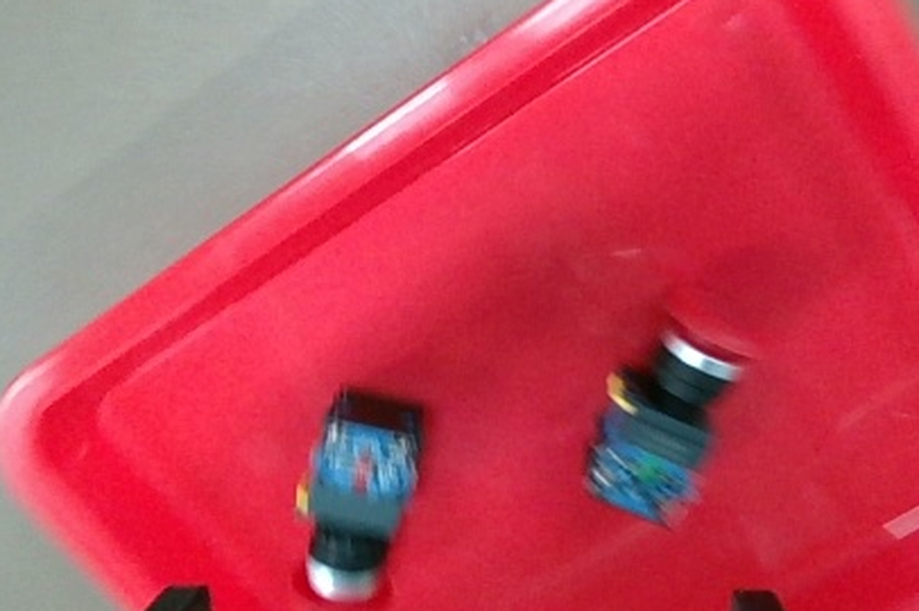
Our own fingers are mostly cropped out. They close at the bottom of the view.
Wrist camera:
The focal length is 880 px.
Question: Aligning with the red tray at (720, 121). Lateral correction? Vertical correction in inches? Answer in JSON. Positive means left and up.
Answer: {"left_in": -2.9, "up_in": 4.0}

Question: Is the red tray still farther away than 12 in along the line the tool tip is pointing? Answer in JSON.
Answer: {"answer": false}

